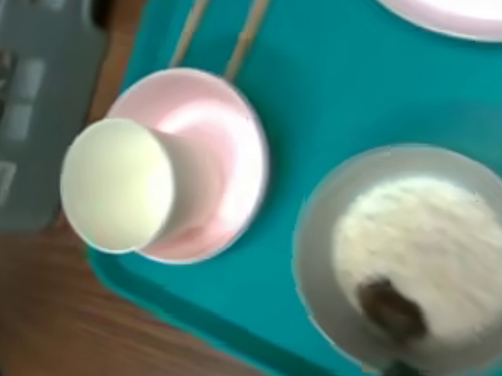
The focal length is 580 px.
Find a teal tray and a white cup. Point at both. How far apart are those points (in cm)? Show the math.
Teal tray: at (359, 82), depth ≈ 34.9 cm
White cup: at (142, 183), depth ≈ 31.9 cm
Offset across the image ≈ 14.3 cm
Depth offset = 34.9 - 31.9 = 3.0 cm
Straight-line distance = √(offset across the image² + depth offset²) = √(14.3² + 3.0²) = 14.6 cm
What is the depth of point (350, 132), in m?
0.351
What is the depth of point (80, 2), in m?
0.409
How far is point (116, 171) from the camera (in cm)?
32.7
